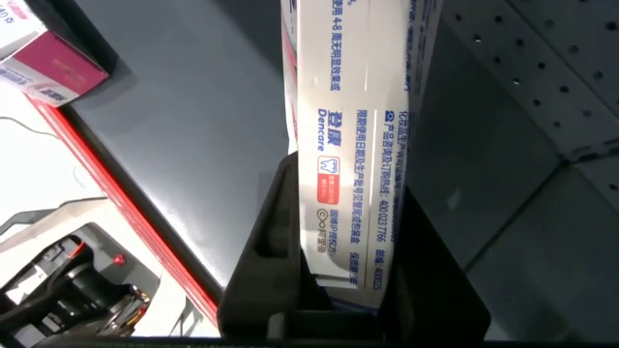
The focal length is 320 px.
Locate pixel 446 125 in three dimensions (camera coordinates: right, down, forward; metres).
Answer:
(0.122, -0.042, 0.281)

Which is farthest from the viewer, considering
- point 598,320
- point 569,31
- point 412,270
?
point 598,320

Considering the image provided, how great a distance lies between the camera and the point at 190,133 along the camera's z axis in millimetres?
250

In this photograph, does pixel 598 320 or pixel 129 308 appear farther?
pixel 129 308

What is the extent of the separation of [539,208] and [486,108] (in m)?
0.099

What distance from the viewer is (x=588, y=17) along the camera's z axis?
0.209 meters

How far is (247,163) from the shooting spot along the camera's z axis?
0.828 ft

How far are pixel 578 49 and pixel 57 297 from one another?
1.106 metres

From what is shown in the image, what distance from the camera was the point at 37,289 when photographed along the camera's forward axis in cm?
82.0

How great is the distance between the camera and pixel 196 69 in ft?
0.858

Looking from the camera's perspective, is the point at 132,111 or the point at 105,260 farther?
the point at 105,260

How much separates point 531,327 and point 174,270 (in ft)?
0.952

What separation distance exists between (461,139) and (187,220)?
0.240m

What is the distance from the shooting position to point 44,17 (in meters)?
0.203

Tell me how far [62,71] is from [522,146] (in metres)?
0.365

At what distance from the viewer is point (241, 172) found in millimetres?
250

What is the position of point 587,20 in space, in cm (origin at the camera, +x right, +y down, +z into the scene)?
(18.5, -10.1, 21.1)

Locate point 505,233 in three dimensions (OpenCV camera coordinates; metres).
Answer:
(0.170, 0.053, 0.273)

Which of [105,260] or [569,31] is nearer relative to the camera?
[569,31]

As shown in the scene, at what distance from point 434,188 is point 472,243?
0.055 meters

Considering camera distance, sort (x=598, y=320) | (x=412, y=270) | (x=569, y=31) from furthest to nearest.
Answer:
(x=598, y=320) > (x=569, y=31) > (x=412, y=270)

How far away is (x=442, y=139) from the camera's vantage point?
27.9 centimetres

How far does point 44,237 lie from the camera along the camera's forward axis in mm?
821
